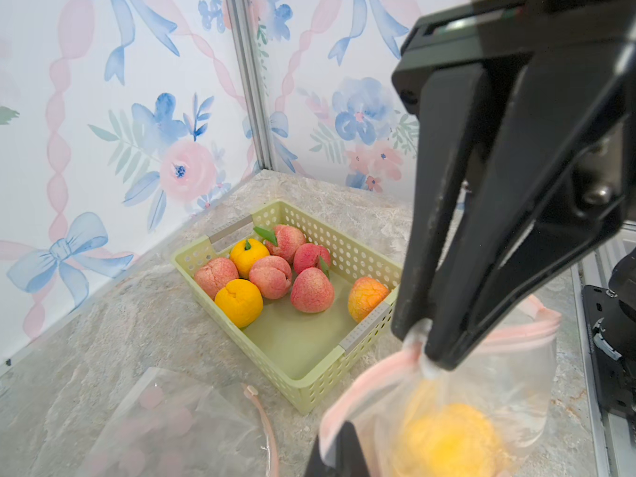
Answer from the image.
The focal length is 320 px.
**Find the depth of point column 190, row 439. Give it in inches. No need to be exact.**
14 inches

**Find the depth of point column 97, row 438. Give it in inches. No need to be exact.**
14 inches

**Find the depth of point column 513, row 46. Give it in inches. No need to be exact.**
3 inches

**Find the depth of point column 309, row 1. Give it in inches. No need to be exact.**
26 inches

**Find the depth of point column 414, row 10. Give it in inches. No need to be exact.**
22 inches

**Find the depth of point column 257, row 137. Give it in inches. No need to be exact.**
34 inches

